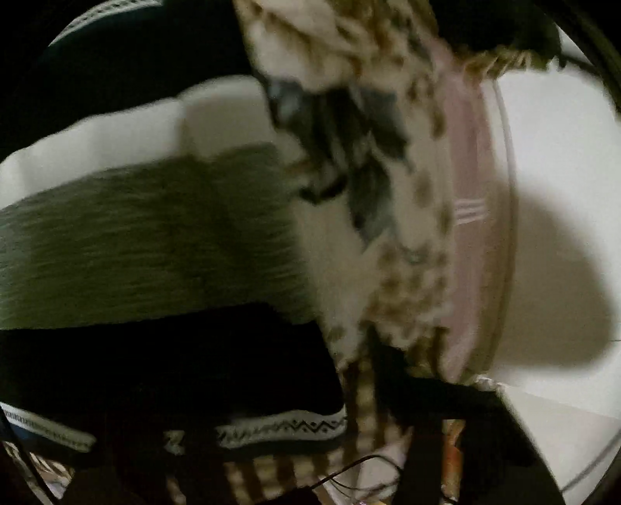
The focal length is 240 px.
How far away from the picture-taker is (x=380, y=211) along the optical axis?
135 millimetres

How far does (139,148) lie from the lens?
79 millimetres

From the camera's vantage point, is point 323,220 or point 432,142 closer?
point 323,220

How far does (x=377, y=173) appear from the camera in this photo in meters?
0.128

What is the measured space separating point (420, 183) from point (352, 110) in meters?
0.067

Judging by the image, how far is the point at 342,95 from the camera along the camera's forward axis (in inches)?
4.28

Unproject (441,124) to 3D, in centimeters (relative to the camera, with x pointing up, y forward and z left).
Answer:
(11.1, 14.5, -10.1)

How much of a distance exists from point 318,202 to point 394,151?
6.3 centimetres

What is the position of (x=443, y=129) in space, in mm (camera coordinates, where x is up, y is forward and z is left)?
(107, 148, -104)

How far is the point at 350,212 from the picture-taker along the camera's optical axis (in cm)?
12.6

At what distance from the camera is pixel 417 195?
145 millimetres

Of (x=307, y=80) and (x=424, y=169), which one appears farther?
(x=424, y=169)

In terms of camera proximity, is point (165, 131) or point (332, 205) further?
point (332, 205)

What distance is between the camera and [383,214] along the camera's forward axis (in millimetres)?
136

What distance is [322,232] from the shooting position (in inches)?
4.77

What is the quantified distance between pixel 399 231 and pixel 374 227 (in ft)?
0.069

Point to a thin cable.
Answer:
[355, 462]

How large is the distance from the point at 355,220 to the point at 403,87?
0.106m
